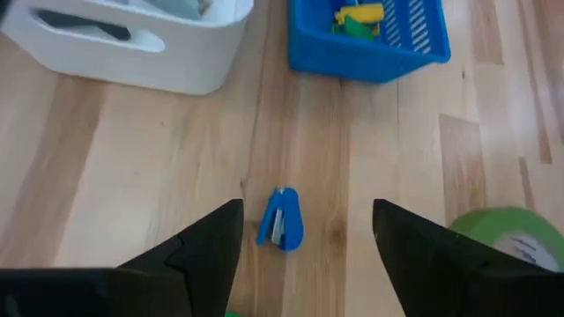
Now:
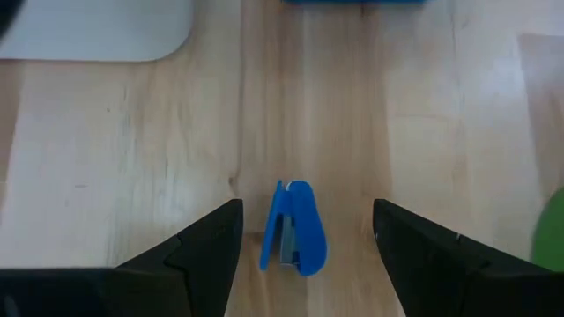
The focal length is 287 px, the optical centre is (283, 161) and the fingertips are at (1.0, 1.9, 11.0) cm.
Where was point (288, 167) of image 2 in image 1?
[282, 179]
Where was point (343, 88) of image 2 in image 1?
[323, 131]
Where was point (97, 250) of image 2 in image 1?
[142, 226]
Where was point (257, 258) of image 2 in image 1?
[254, 238]
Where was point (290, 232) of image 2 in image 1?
[280, 221]
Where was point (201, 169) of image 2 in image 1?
[222, 171]
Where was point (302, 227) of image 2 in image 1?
[289, 217]
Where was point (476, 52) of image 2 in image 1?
[411, 121]
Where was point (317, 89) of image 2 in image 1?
[306, 130]
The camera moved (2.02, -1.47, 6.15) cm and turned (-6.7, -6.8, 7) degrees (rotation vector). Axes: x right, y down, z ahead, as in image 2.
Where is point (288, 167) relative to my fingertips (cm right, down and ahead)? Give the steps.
In image 1: (282, 179)
Lens distortion: small
Corrected for the turn = (282, 179) rotated by (6.7, 6.8, -7) degrees = (316, 143)
Shift in x = 316 - 288 = 28 px
Pixels from centre = 316 - 283 = 33 px
Depth = (focal length · move right - pixels from centre · move ahead) / shift = (287 · 2.02 - 33 · 6.15) / 28 = (579.74 - 202.95) / 28 = 376.79 / 28 = 13.5 cm
Right of the camera = (x - centre x) · depth / focal length = (288 - 283) · 13.5 / 287 = 0.2 cm
Down from the camera = (y - centre y) · depth / focal length = (167 - 161) · 13.5 / 287 = 0.3 cm
From the fingertips = (right, down, depth) - fingertips = (0.2, 0.3, 13.5) - (1.0, 1.9, 11.0) = (-0.8, -1.6, 2.5) cm
Between the fingers? no
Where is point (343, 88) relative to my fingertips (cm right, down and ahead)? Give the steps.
In image 1: (323, 131)
Lens distortion: small
Corrected for the turn = (323, 131) rotated by (6.7, 6.8, -7) degrees = (353, 88)
Shift in x = 353 - 343 = 10 px
Pixels from centre = 353 - 283 = 70 px
Depth = (focal length · move right - pixels from centre · move ahead) / shift = (287 · 2.02 - 70 · 6.15) / 10 = (579.74 - 430.5) / 10 = 149.24 / 10 = 14.9 cm
Right of the camera = (x - centre x) · depth / focal length = (343 - 283) · 14.9 / 287 = 3.1 cm
Down from the camera = (y - centre y) · depth / focal length = (88 - 161) · 14.9 / 287 = -3.8 cm
From the fingertips = (right, down, depth) - fingertips = (3.1, -3.8, 14.9) - (1.0, 1.9, 11.0) = (2.1, -5.7, 3.9) cm
Between the fingers? no
